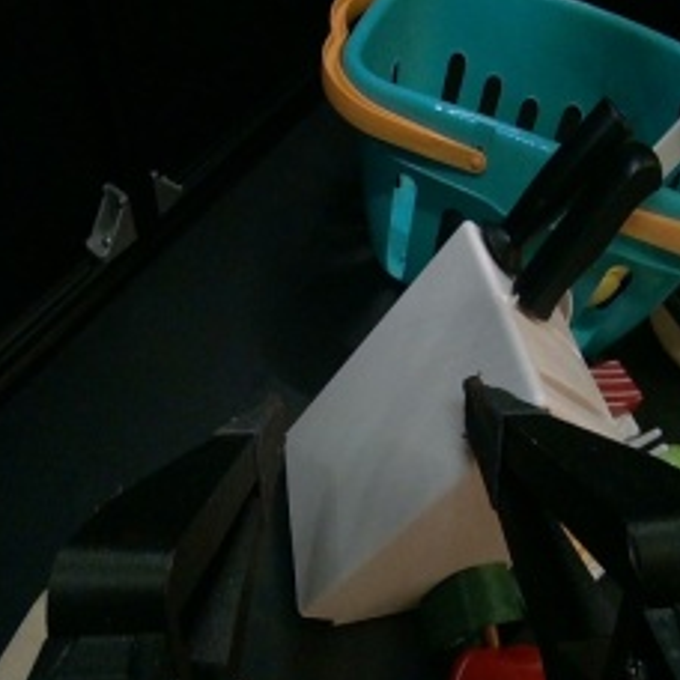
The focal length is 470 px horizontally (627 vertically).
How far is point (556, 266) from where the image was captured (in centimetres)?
15.5

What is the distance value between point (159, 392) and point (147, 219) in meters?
0.106

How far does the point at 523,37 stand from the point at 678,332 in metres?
0.195

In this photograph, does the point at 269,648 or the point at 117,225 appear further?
the point at 117,225

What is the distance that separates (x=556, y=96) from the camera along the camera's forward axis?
1.164ft

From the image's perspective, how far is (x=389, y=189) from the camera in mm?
286

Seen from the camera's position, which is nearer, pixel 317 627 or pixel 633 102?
pixel 317 627

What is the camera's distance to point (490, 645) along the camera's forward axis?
0.634 feet

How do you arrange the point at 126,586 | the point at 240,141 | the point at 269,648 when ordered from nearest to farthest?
the point at 126,586 → the point at 269,648 → the point at 240,141

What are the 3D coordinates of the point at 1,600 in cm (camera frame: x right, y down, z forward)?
(-15.5, 9.0, 21.7)

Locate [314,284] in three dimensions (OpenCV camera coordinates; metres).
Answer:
(-0.018, -0.030, 0.335)

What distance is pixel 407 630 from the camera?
0.225 metres

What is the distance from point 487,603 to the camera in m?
0.196

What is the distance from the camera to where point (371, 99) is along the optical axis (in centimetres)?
25.0

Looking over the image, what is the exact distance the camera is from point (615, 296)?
0.881ft

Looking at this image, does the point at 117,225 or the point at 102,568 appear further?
the point at 117,225

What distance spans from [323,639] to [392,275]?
0.183 metres

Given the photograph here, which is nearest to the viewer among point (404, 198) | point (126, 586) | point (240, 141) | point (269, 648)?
point (126, 586)

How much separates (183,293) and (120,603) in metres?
0.264

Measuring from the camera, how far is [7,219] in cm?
26.1

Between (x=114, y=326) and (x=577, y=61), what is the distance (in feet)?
1.166

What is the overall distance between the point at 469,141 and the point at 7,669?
9.16 inches

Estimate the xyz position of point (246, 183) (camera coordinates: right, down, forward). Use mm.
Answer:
(-77, -96, 384)
